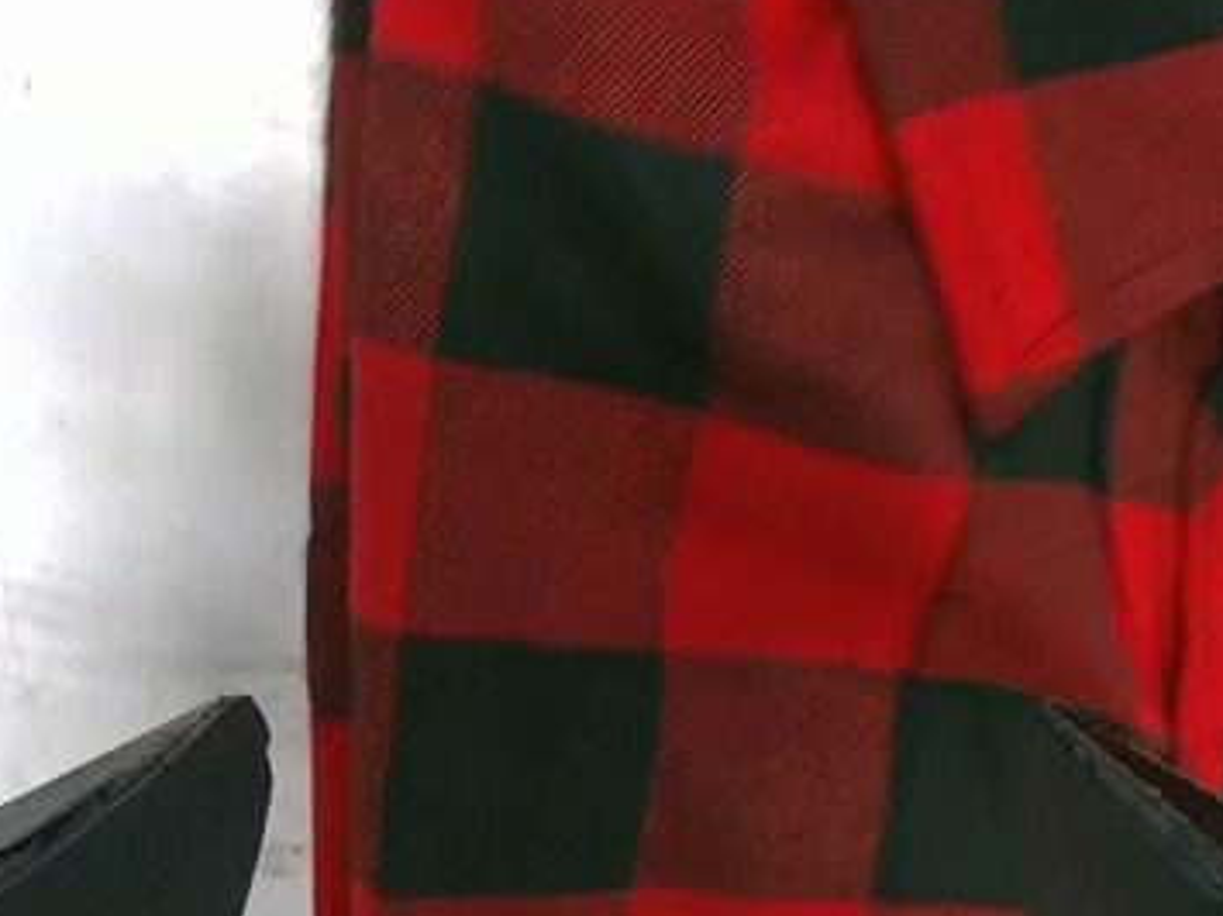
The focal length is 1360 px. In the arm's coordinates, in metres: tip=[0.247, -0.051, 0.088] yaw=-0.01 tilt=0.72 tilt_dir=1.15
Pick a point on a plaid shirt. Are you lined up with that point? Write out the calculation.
Plaid shirt: pixel (728, 525)
Spot straight below the gripper: (549, 624)
Error right in the picture: about 0.026 m
Error up in the picture: about 0.012 m
Picture right, in the arm's axes = (cos(yaw), sin(yaw)) = (cos(-0.01), sin(-0.01)) = (1.000, -0.010)
Picture up, in the arm's axes = (-sin(yaw), cos(yaw)) = (0.010, 1.000)
Move = error right * picture right + error up * picture up = 0.026 * (1.000, -0.010) + 0.012 * (0.010, 1.000) = (0.026, 0.012) m
Target = tip + move = (0.247, -0.051) + (0.026, 0.012) = (0.273, -0.039) m
Distance to move = sqrt(0.026^2 + 0.012^2) = 0.029 m
Lined up (within 0.02 m)? 0.029 >= 0.02, so no
